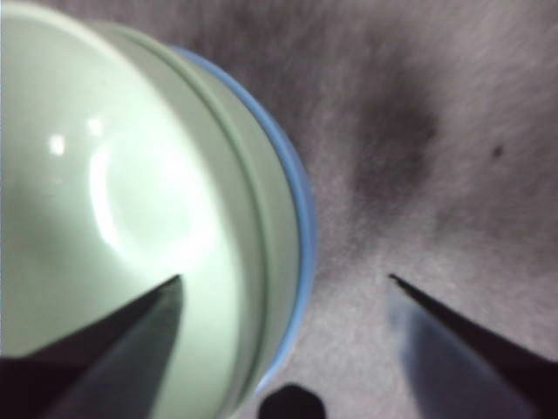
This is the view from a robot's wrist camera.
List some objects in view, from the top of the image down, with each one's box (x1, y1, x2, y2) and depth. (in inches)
light green bowl: [2, 3, 299, 419], 7.1 in
blue bowl: [173, 46, 317, 393], 5.0 in

